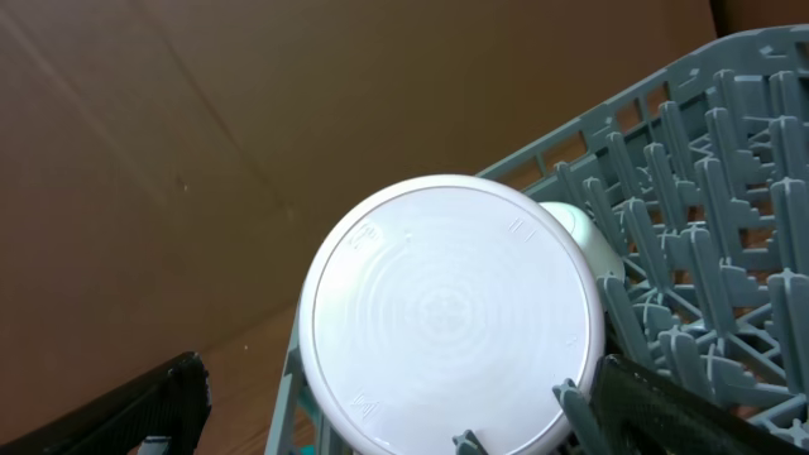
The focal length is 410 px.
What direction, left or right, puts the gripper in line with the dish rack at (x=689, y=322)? Right
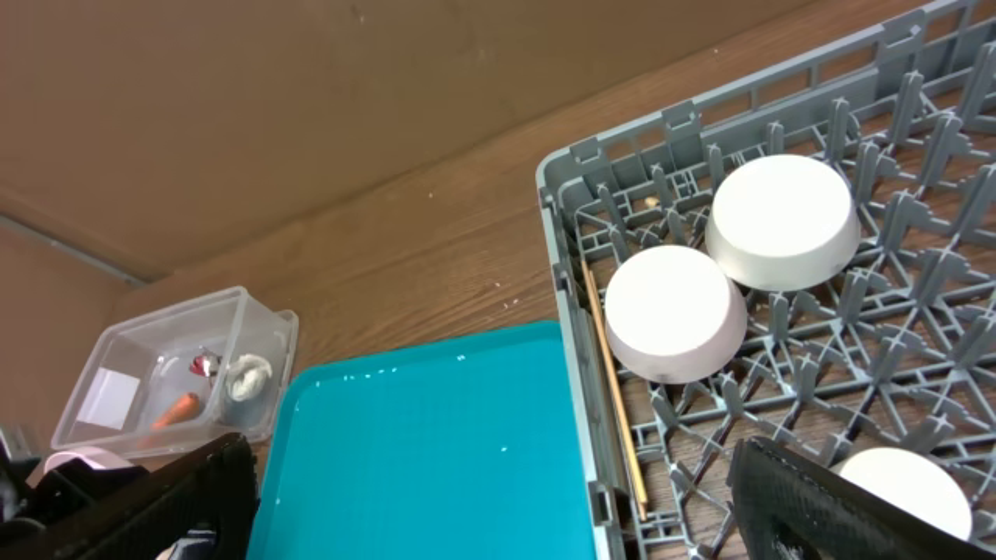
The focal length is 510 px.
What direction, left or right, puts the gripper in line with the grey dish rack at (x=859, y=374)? Right
